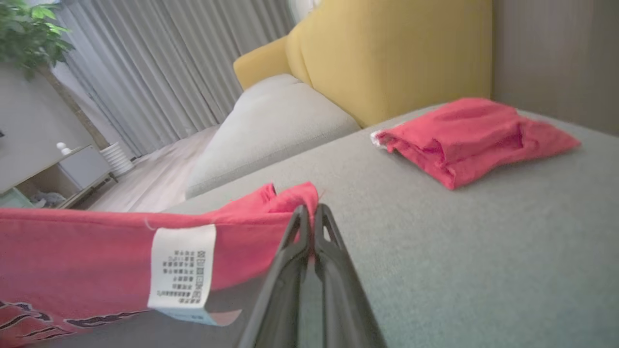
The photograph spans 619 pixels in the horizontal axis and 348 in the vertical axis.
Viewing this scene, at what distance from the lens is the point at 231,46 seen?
3123 millimetres

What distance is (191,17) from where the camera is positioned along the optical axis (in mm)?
2904

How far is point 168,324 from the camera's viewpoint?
219 mm

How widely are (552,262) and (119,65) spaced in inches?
168.13

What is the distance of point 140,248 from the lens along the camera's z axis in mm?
103

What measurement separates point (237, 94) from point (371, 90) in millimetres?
3263

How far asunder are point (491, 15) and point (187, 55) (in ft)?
11.761

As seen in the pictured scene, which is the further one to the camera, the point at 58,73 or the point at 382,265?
the point at 58,73

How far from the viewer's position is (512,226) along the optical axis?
18.9 centimetres

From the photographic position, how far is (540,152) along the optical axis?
224 millimetres

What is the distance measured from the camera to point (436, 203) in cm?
23.1

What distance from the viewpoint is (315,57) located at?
1087 millimetres

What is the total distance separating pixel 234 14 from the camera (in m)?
2.964

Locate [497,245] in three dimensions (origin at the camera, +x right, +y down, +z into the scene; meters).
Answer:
(0.146, 0.041, 0.181)

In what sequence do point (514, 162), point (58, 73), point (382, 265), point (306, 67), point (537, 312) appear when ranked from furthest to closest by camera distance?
1. point (58, 73)
2. point (306, 67)
3. point (514, 162)
4. point (382, 265)
5. point (537, 312)

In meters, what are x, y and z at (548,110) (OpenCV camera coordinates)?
(0.519, -0.180, 0.495)

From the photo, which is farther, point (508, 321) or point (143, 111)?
point (143, 111)

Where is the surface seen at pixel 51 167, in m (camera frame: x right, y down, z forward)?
(-2.346, -0.227, 2.049)

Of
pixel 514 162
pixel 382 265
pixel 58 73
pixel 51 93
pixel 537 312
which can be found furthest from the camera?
pixel 58 73

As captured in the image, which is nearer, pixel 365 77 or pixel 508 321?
pixel 508 321

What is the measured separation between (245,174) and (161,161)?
2633mm

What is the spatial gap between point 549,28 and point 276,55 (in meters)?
2.503

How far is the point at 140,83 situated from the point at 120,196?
193.5 centimetres
